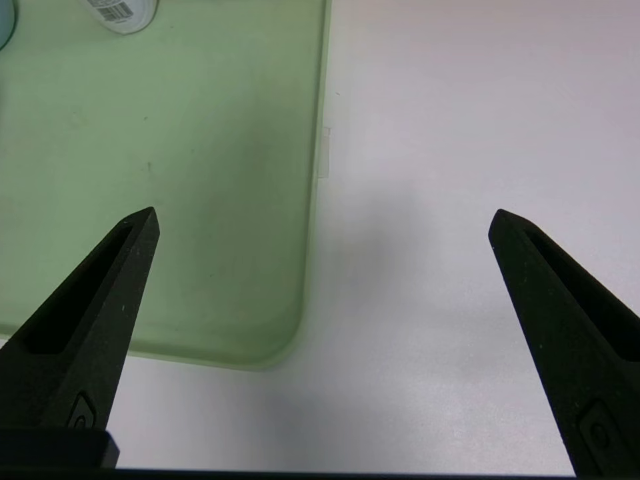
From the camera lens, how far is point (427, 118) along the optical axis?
0.264m

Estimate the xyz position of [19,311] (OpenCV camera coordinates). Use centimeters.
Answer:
(-19.2, 4.5, 26.0)

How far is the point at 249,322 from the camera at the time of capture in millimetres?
246

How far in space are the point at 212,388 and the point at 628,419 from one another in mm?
208

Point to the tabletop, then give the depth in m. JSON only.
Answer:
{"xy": [488, 133], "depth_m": 0.258}

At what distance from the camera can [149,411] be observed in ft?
0.798

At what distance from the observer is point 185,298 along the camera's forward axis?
0.252 meters

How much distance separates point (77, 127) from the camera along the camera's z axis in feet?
0.930

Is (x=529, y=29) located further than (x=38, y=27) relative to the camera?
No

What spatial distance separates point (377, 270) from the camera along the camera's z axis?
24.7 centimetres

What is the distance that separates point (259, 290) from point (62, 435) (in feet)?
0.627

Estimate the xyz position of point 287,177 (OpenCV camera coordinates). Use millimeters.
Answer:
(-20, -37, 262)

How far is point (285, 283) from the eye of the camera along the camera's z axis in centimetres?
24.9

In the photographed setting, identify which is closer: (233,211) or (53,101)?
(233,211)

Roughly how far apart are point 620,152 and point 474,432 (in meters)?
0.170

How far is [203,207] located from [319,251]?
3.02 inches

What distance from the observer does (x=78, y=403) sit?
2.92 inches

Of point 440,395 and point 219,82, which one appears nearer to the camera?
point 440,395
